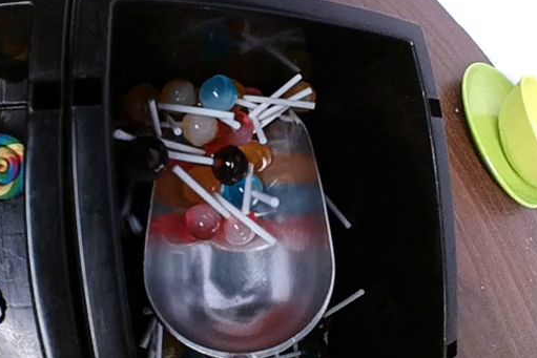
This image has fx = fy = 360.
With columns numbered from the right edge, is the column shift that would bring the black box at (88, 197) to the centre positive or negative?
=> negative
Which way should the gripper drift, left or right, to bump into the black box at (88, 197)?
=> left
